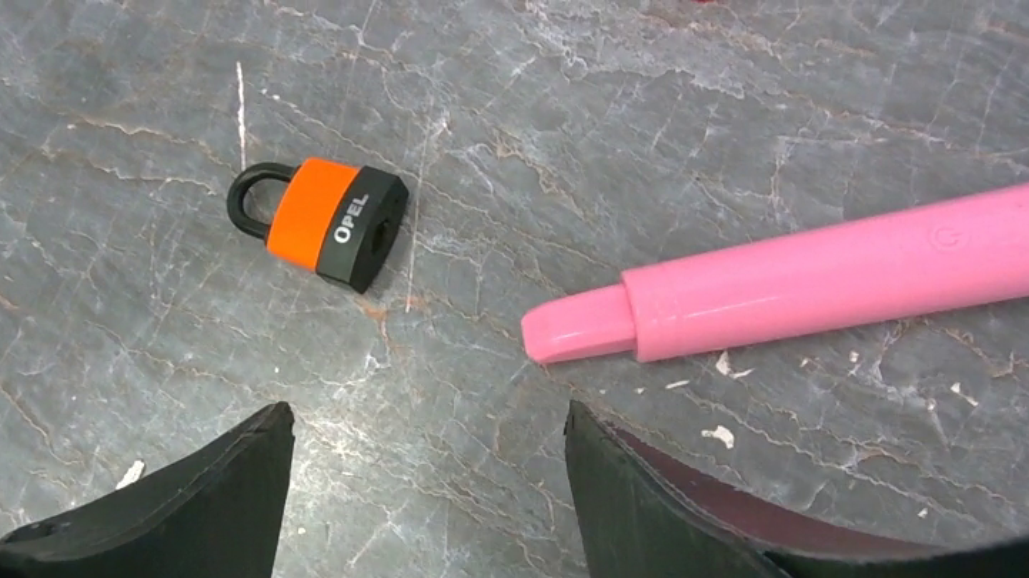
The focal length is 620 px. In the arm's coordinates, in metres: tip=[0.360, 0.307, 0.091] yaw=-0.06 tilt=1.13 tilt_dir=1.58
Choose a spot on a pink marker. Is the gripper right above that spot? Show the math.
Pink marker: pixel (946, 256)
Where the gripper would land: (466, 442)
Offset right in the picture ≈ 0.147 m
Offset up in the picture ≈ 0.049 m
Picture right, in the arm's axes = (cos(yaw), sin(yaw)) = (cos(-0.06), sin(-0.06)) = (0.998, -0.060)
Picture up, in the arm's axes = (-sin(yaw), cos(yaw)) = (0.060, 0.998)
Move = offset right * picture right + offset up * picture up = 0.147 * (0.998, -0.060) + 0.049 * (0.060, 0.998) = (0.150, 0.040) m
Goal = tip + move = (0.360, 0.307) + (0.150, 0.040) = (0.510, 0.347) m
Distance to move = sqrt(0.150^2 + 0.040^2) = 0.155 m
Lined up (within 0.02 m)? 0.155 >= 0.02, so no
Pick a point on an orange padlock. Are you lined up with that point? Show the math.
Orange padlock: pixel (341, 207)
Where the gripper would land: (466, 442)
Offset right in the picture ≈ -0.041 m
Offset up in the picture ≈ 0.085 m
Picture right, in the arm's axes = (cos(yaw), sin(yaw)) = (cos(-0.06), sin(-0.06)) = (0.998, -0.060)
Picture up, in the arm's axes = (-sin(yaw), cos(yaw)) = (0.060, 0.998)
Move = offset right * picture right + offset up * picture up = -0.041 * (0.998, -0.060) + 0.085 * (0.060, 0.998) = (-0.036, 0.087) m
Goal = tip + move = (0.360, 0.307) + (-0.036, 0.087) = (0.324, 0.394) m
Distance to move = sqrt((-0.036)^2 + 0.087^2) = 0.094 m
Lined up (within 0.02 m)? 0.094 >= 0.02, so no
